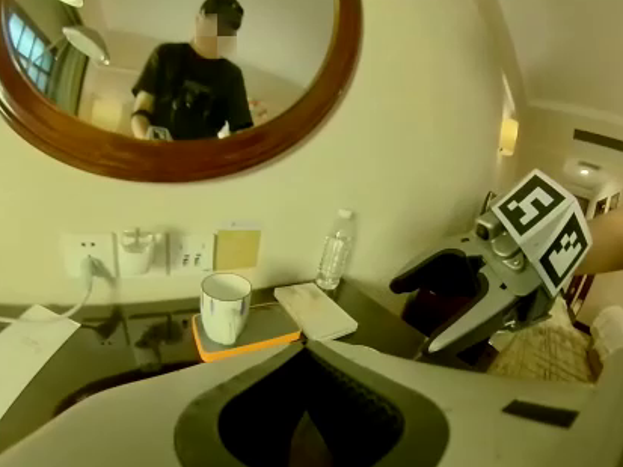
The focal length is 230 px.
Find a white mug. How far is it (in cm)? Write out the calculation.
Position in the image: (227, 293)
Edges: (201, 306), (248, 311)
Span in the image = √((248 - 201)² + (311 - 306)²) = 47 px
Physical span ≈ 6.8 cm
Distance = focal length · physical span / span in the image = 230 · 6.8 / 47 = 33.3 cm
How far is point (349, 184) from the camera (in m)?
0.63
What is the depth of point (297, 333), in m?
0.40
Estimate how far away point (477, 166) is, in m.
1.30
